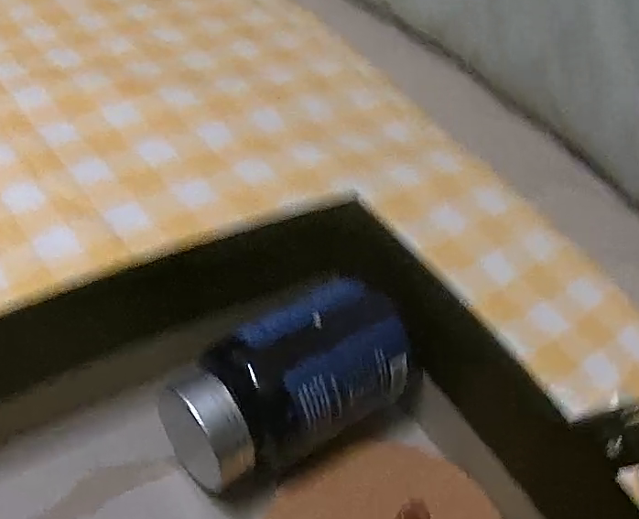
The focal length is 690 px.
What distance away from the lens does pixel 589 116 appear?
0.461m

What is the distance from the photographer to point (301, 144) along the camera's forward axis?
404mm

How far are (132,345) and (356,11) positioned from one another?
41.6cm

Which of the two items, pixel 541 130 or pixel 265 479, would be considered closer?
pixel 265 479

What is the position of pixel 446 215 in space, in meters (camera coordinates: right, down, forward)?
(0.072, -0.027, 0.387)

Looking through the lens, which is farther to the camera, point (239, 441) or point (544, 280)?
point (544, 280)

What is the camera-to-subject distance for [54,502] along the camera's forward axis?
0.724 feet

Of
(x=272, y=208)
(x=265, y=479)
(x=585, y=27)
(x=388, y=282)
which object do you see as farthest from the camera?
(x=585, y=27)

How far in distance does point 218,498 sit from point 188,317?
70 mm

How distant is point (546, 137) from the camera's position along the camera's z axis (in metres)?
0.504

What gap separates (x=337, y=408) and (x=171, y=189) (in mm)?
169

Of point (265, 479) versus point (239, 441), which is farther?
point (265, 479)

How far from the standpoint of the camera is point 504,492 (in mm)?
242

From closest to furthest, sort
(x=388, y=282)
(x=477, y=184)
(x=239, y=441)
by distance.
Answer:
(x=239, y=441), (x=388, y=282), (x=477, y=184)

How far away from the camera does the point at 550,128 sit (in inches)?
19.83

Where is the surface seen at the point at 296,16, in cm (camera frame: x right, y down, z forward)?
(-1.5, -19.8, 52.7)

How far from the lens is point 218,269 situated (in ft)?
0.838

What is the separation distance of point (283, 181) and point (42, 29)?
22.1 centimetres

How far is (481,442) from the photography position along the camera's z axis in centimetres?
24.8

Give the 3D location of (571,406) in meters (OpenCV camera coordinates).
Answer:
(0.123, 0.065, 0.309)

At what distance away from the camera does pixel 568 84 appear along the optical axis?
1.528 ft

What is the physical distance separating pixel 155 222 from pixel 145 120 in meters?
0.087

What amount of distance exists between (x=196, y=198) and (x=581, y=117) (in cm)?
28.7
